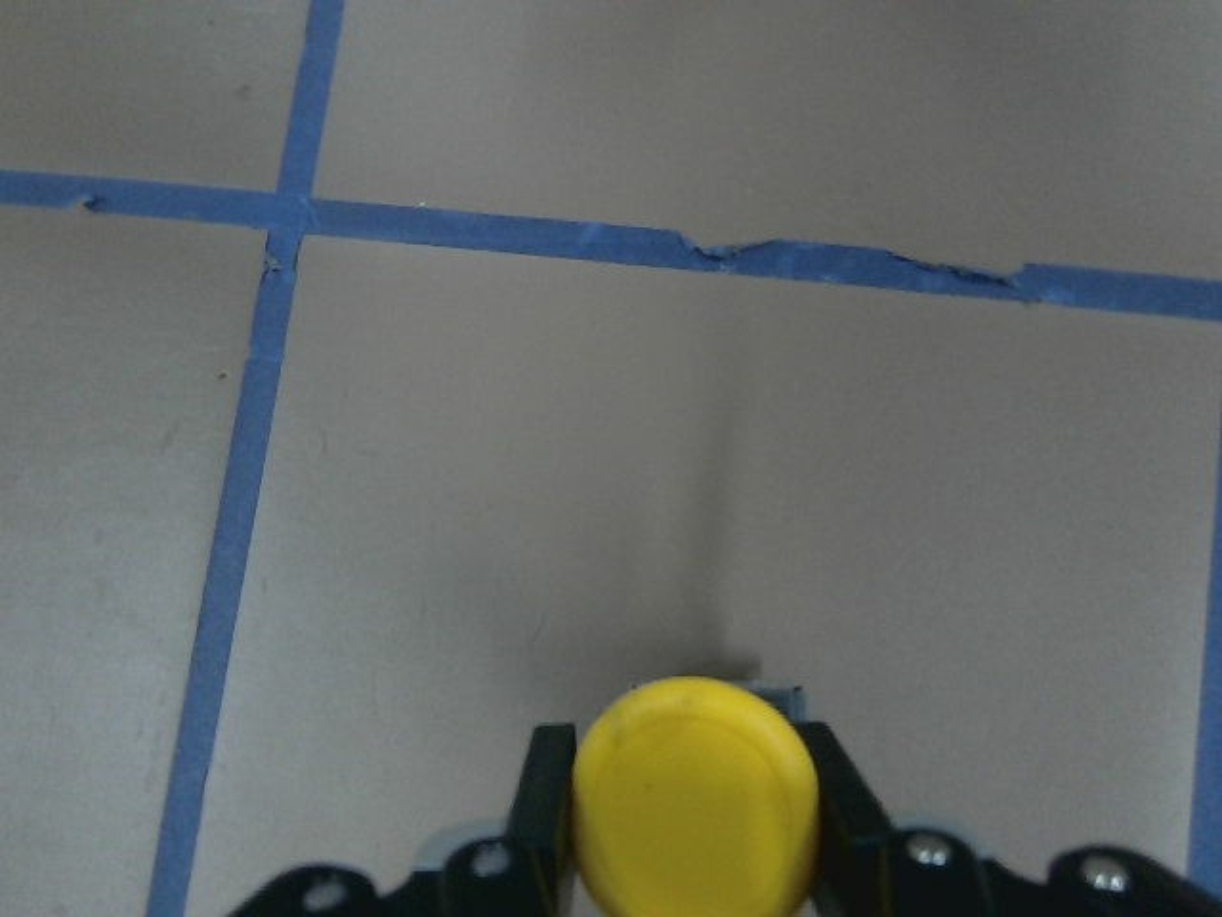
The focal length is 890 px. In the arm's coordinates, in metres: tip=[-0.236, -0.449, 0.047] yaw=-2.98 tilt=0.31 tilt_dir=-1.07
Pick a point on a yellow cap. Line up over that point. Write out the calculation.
Yellow cap: pixel (701, 791)
Going straight down, the gripper lands at: (680, 778)
Gap right in the image ≈ 0.004 m
Gap up in the image ≈ 0.002 m
Image right, in the arm's axes = (cos(yaw), sin(yaw)) = (cos(-2.98), sin(-2.98)) = (-0.987, -0.161)
Image up, in the arm's axes = (-sin(yaw), cos(yaw)) = (0.161, -0.987)
Move = gap right × image right + gap up × image up = 0.004 × (-0.987, -0.161) + 0.002 × (0.161, -0.987) = (-0.004, -0.003) m
Target = tip + move = (-0.236, -0.449) + (-0.004, -0.003) = (-0.240, -0.452) m
Length of the move = √((-0.004)² + (-0.003)²) = 0.005 m
Lined up before the move (within 0.02 m)? 0.005 < 0.02, so yes
